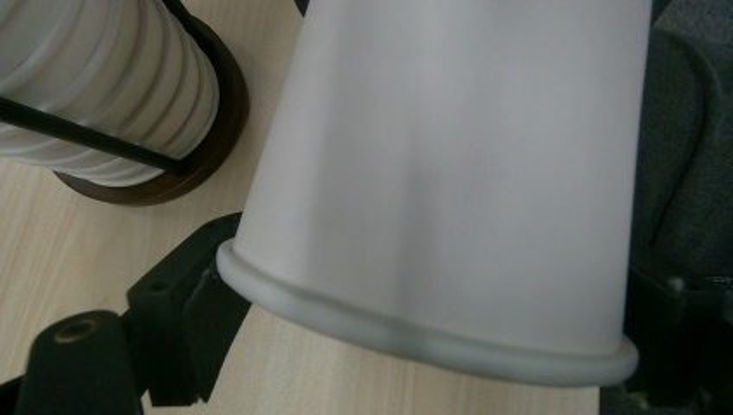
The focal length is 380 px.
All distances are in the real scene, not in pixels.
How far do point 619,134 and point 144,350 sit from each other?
0.087 m

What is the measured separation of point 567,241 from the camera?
0.056 m

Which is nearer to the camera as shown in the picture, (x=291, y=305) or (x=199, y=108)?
(x=291, y=305)

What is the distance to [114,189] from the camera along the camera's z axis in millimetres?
183

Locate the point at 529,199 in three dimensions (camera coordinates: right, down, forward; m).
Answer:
(0.024, -0.001, 0.056)

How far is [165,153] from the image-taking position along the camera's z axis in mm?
168

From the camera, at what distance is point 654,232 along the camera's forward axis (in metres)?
0.268

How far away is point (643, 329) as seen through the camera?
6.5 centimetres

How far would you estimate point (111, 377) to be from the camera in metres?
0.049

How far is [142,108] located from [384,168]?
5.04 inches

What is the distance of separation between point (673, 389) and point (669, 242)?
9.58 inches

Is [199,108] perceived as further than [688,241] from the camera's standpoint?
No

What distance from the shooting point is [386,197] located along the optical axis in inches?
2.22

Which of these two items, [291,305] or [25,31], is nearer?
[291,305]

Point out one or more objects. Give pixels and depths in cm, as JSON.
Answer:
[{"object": "cup", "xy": [450, 173], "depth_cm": 5.6}]

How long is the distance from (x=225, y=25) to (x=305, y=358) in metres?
0.184

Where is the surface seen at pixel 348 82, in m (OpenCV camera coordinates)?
(-0.003, -0.020, 0.059)

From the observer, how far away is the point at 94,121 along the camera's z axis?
0.128m
